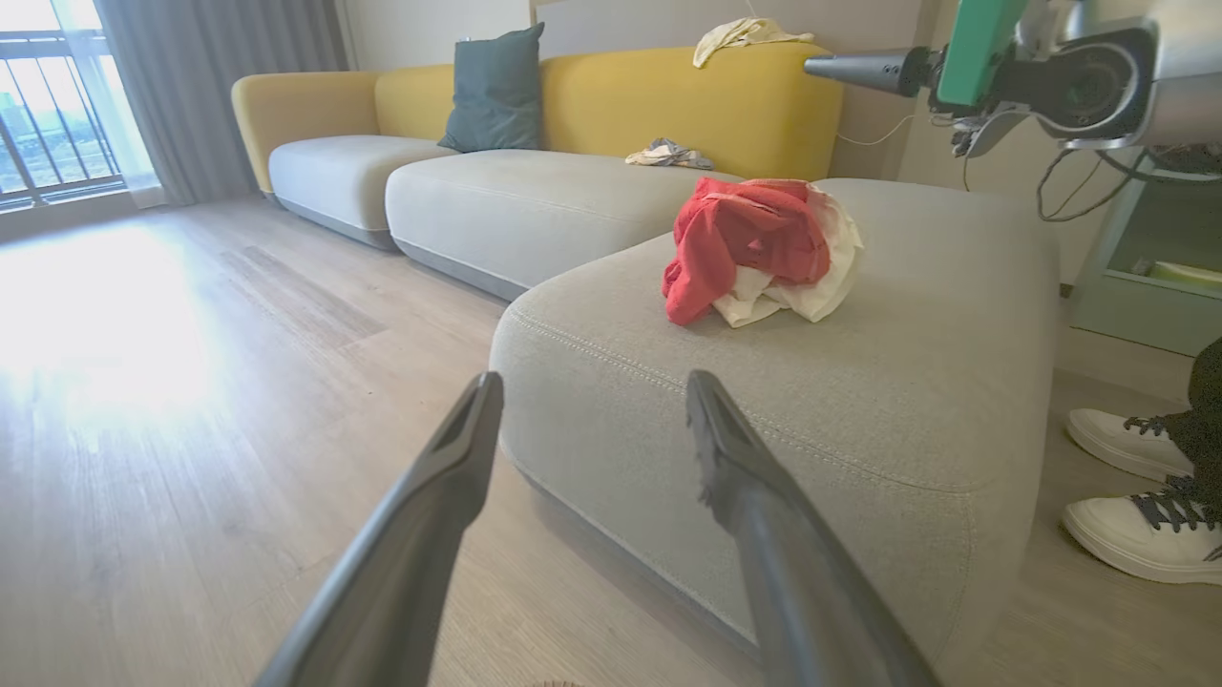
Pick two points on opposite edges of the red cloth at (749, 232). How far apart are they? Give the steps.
Physical size ~ 12.4 cm
Edge pixels: (676, 257), (811, 212)
Apparent size = sqrt((811 - 676)**2 + (257 - 212)**2) = 142 px
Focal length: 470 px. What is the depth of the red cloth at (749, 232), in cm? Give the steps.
Distance = focal length * physical size / apparent size = 470 * 12.4 / 142 = 41.0 cm
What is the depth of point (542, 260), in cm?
113.9
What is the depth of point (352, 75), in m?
2.435
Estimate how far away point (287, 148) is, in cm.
213.1
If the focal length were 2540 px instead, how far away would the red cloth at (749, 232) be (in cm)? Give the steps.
Distance = focal length * physical size / apparent size = 2540 * 12.4 / 142 = 221.8 cm
